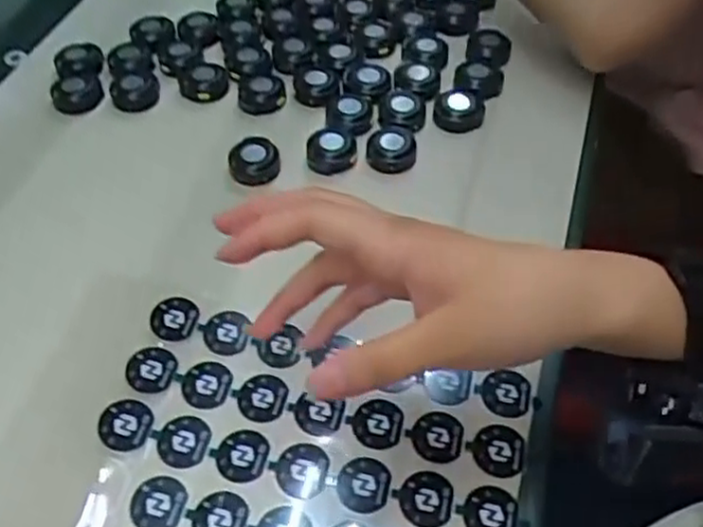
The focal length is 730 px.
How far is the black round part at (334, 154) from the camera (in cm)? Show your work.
Edge pixels: (306, 151), (357, 151)
True span ~ 2.9 cm
Span in pixels = 357 - 306 = 51 px
Depth = focal length * true span / span in pixels = 730 * 2.9 / 51 = 41.5 cm
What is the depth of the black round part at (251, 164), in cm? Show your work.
Edge pixels: (227, 161), (280, 161)
True span ~ 3.0 cm
Span in pixels = 280 - 227 = 53 px
Depth = focal length * true span / span in pixels = 730 * 3.0 / 53 = 41.3 cm
